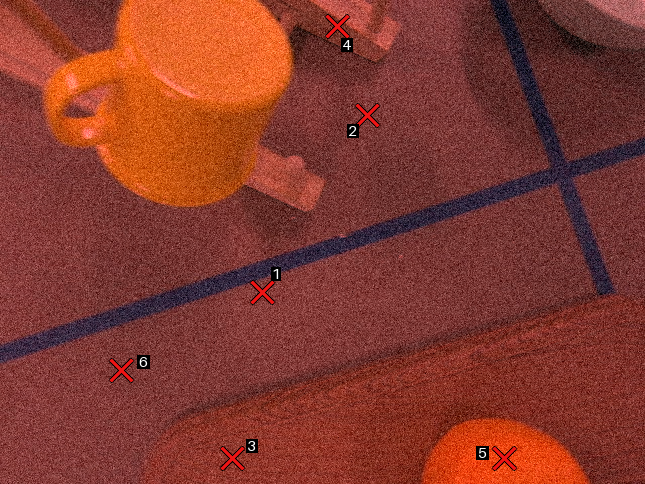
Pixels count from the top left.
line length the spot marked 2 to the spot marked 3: 0.209 m
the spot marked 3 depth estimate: 0.247 m
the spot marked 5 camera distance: 0.203 m
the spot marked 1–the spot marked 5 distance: 0.147 m
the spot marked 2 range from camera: 0.283 m
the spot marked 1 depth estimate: 0.271 m
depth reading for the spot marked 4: 0.267 m
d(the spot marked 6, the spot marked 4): 0.231 m
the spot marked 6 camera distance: 0.264 m
